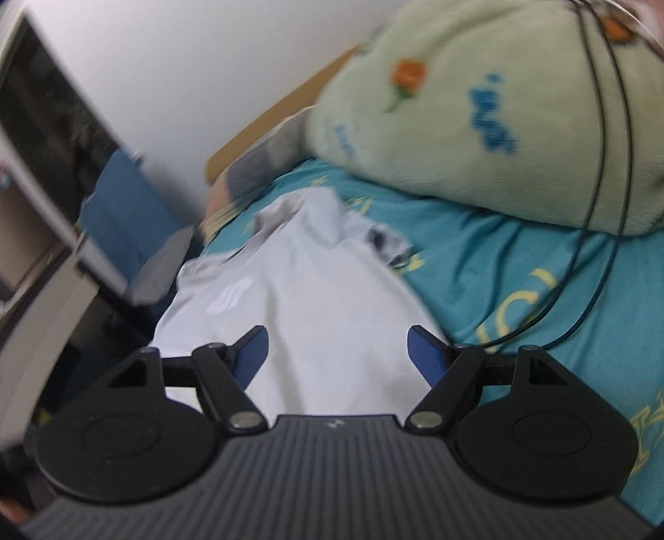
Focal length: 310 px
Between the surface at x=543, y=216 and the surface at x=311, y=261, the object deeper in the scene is the surface at x=311, y=261.
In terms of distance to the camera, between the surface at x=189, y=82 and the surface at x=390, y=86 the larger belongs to the surface at x=189, y=82.
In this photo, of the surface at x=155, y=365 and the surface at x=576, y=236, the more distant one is the surface at x=576, y=236.
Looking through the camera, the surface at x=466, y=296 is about 24.4 centimetres away.
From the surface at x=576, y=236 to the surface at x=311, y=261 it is 31.0 centimetres.
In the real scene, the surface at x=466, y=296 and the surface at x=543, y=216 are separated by 9.4 centimetres, point to point.
